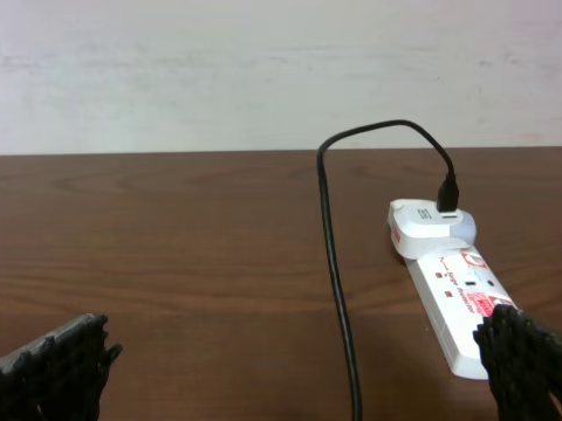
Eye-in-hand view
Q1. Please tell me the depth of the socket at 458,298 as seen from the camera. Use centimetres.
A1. 29.4 cm

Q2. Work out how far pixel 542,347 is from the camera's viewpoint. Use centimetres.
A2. 7.3 cm

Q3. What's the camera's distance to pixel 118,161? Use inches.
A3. 23.7 in

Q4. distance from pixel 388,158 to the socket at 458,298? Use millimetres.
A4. 313 mm

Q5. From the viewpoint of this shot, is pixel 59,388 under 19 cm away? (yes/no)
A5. yes

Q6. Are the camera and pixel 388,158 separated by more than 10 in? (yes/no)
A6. yes

